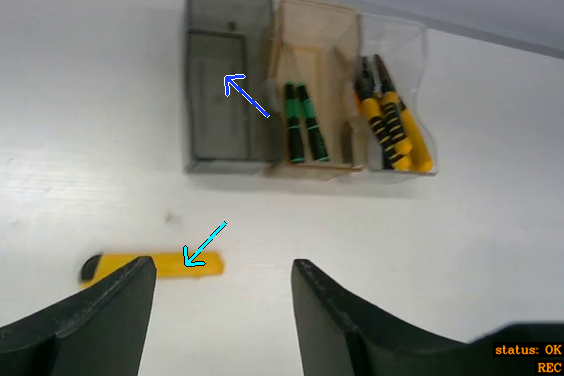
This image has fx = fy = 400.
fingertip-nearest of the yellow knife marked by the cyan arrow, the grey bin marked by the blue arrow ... yellow knife
